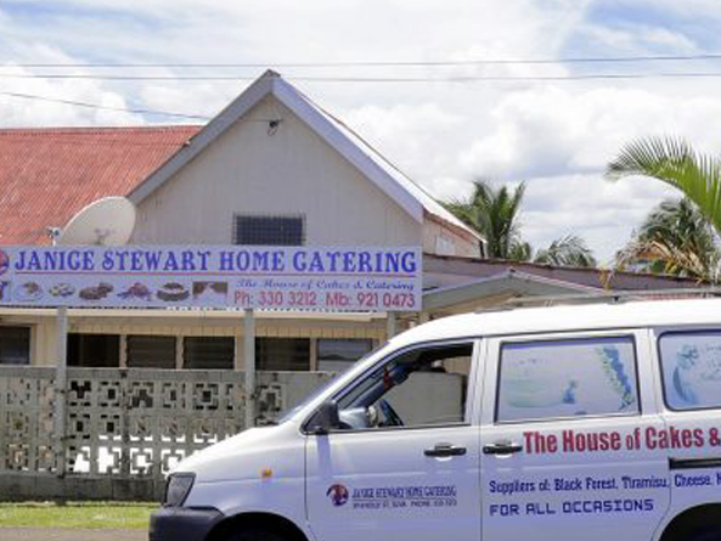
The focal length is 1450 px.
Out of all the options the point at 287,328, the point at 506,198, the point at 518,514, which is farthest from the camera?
the point at 506,198

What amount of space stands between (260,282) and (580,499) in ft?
21.5

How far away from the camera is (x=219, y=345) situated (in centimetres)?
2188

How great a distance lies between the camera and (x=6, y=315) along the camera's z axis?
70.7ft

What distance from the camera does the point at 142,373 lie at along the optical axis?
14814mm

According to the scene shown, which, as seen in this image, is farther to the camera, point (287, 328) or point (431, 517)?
point (287, 328)

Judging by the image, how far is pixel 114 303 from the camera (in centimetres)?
1491

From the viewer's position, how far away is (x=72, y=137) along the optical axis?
27940 millimetres

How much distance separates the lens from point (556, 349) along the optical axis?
29.3ft

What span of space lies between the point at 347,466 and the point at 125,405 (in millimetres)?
6311

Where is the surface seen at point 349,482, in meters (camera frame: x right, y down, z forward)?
(-0.07, 1.29, 8.93)

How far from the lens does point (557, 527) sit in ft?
28.7

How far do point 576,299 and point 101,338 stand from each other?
13754mm

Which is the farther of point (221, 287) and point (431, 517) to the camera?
point (221, 287)

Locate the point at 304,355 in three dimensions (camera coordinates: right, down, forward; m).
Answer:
(-0.83, 1.27, 21.64)

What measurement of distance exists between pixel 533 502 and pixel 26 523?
633 cm

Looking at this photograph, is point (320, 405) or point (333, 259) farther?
point (333, 259)

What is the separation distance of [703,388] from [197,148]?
14.8 meters

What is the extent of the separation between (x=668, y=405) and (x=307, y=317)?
12324 millimetres

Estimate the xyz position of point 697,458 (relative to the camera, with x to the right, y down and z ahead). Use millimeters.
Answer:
(1985, 1110, 8649)

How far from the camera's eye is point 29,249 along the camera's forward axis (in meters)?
14.9

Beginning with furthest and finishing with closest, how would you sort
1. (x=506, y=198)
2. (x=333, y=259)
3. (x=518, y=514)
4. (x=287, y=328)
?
1. (x=506, y=198)
2. (x=287, y=328)
3. (x=333, y=259)
4. (x=518, y=514)

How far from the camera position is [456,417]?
9030 mm
